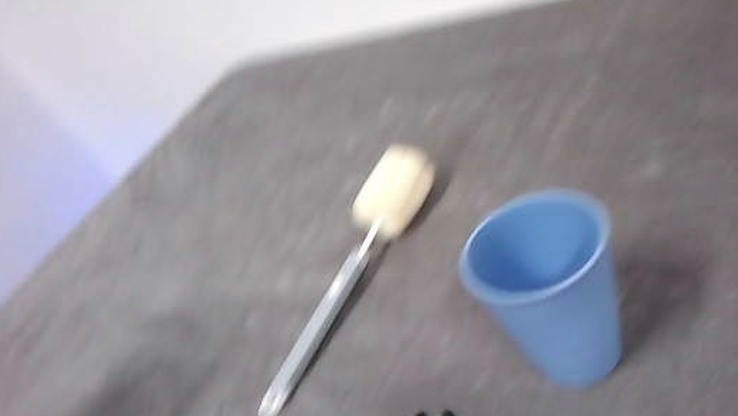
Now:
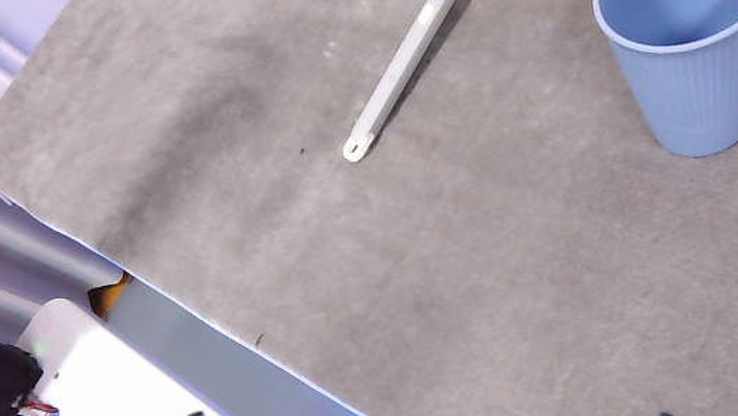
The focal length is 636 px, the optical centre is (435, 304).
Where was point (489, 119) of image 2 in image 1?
[396, 369]
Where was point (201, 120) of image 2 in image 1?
[121, 394]
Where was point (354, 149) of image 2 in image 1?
[269, 407]
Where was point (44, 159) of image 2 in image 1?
out of view
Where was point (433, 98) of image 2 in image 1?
[345, 355]
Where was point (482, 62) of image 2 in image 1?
[388, 322]
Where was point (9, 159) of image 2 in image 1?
out of view
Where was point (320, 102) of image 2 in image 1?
[239, 367]
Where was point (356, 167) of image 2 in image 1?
out of view
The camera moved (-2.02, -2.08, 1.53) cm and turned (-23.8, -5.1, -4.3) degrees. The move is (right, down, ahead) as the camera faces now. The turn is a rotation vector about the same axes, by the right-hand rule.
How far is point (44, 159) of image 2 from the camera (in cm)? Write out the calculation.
Match in image 1: out of view, so can't triangulate
Estimated depth ≈ 66.0 cm
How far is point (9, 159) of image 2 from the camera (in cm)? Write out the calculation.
Match in image 1: out of view, so can't triangulate
Estimated depth ≈ 69.2 cm
